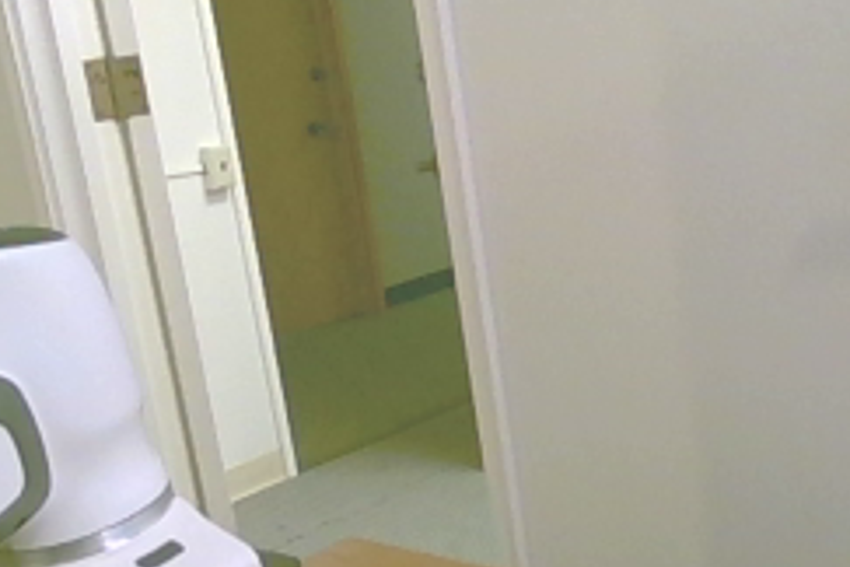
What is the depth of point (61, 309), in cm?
57.0
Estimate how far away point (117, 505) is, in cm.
59.6
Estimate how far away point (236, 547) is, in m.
0.613
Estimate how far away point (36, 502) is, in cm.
55.2
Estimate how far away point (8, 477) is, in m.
0.540
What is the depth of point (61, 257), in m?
0.577
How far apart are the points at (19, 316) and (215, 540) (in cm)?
13.0
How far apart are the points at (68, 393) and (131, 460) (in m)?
0.045
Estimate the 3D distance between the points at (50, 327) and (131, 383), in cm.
4.7
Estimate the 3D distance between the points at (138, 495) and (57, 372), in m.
0.068
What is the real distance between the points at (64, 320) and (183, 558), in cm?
11.4
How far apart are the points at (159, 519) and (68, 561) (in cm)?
4.3
